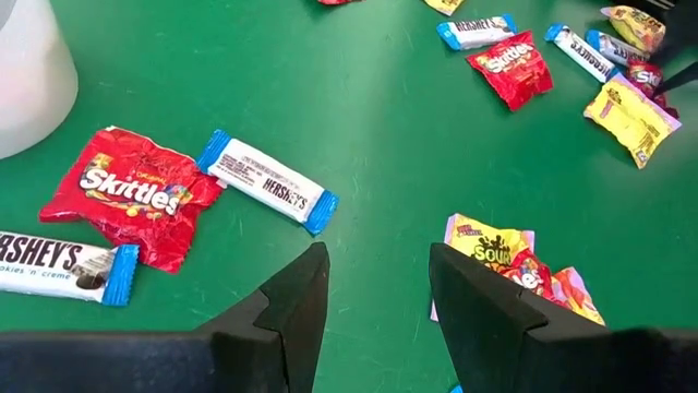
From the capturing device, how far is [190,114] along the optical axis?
247 mm

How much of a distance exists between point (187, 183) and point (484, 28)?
31.4 centimetres

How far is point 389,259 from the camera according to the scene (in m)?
0.248

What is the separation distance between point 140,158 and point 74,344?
0.220m

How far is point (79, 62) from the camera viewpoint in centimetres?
23.9

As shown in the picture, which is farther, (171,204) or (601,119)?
(601,119)

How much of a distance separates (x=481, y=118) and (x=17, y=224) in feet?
1.113

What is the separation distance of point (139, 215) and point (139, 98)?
0.295ft

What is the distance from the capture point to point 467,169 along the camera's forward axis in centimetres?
29.3

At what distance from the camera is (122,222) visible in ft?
0.660

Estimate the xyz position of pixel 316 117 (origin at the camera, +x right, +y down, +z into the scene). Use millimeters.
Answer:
(-27, -63, 273)

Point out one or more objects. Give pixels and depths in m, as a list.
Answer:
- red packet [131,202]: 0.207 m

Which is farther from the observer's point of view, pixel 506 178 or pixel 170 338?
pixel 506 178

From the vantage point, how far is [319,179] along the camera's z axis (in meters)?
0.255

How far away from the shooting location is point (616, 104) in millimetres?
363

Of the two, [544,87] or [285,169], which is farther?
[544,87]

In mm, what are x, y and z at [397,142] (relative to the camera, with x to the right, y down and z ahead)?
(37, -46, 285)

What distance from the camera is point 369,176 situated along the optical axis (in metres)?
0.267
